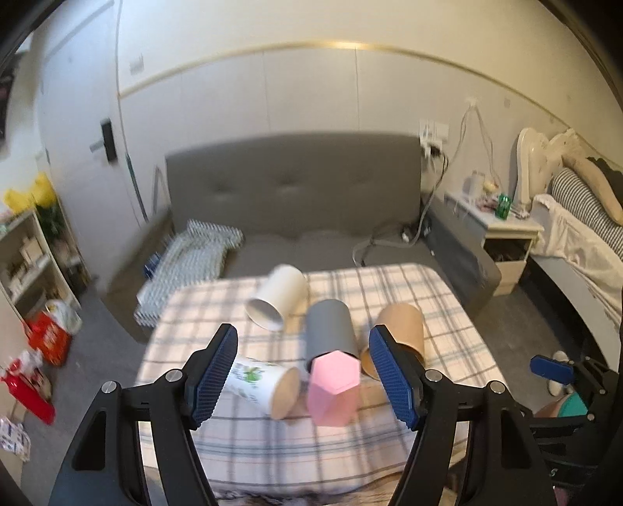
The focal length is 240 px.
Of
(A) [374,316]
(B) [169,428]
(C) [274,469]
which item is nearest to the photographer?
(B) [169,428]

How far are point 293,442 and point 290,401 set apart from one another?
56mm

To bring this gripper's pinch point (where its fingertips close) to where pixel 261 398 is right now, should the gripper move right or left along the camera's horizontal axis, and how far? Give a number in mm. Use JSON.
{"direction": "left", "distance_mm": 47}

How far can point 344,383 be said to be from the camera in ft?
0.68

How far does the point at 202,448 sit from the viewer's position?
0.22m

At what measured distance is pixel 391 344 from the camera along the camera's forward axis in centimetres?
9.7

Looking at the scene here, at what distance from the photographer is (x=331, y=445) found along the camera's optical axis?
0.23m

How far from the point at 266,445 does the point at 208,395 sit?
23.1cm

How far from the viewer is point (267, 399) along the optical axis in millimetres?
231

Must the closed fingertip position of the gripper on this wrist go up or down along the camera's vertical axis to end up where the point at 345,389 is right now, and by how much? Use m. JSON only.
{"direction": "down", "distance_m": 0.081}

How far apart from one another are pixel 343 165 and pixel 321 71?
1.477 ft

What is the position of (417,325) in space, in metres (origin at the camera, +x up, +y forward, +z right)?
(-0.078, 0.289, 0.153)

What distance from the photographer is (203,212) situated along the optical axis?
1.01 m

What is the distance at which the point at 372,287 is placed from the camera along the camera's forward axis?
0.46 metres

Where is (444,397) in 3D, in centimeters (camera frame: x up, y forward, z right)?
(-4.5, 6.3, 4.9)

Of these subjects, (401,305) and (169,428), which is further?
(401,305)

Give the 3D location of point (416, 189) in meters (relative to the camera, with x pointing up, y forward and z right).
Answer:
(0.342, 0.943, 0.503)

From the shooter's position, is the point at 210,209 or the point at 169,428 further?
the point at 210,209

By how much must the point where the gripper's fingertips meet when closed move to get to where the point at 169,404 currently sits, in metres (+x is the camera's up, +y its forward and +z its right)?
(-0.010, -0.071, -0.043)

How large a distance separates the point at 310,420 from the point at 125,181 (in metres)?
1.46

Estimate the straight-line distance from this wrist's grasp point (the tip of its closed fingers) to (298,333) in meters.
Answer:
0.26

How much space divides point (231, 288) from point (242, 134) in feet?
2.62

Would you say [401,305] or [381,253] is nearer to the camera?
[401,305]

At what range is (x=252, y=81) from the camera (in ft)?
2.61

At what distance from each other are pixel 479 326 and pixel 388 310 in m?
0.96

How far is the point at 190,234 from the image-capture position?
0.96m

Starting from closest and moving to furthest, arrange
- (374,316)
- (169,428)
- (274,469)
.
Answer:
(169,428), (274,469), (374,316)
